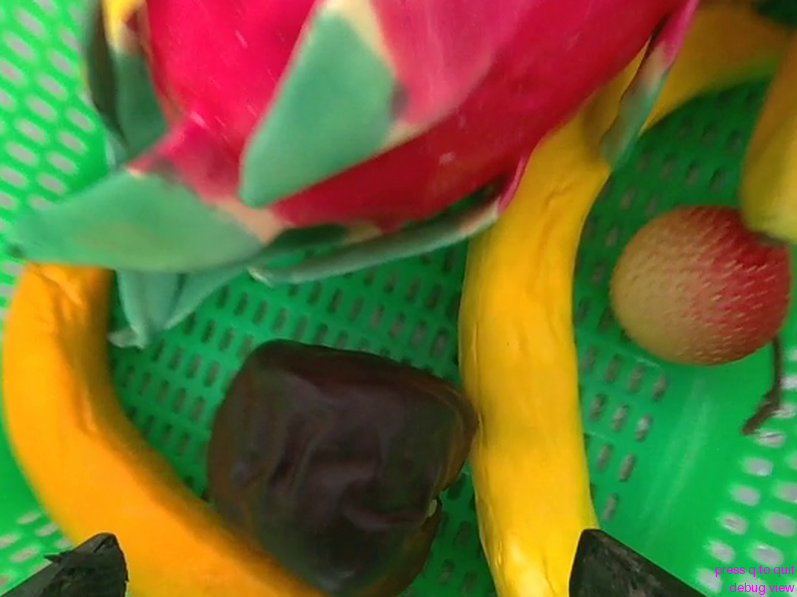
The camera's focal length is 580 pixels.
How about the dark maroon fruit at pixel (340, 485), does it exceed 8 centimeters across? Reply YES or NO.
NO.
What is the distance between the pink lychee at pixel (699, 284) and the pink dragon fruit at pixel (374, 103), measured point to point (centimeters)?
About 8.8 centimeters.
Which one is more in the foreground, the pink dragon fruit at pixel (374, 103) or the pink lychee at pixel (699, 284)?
The pink dragon fruit.
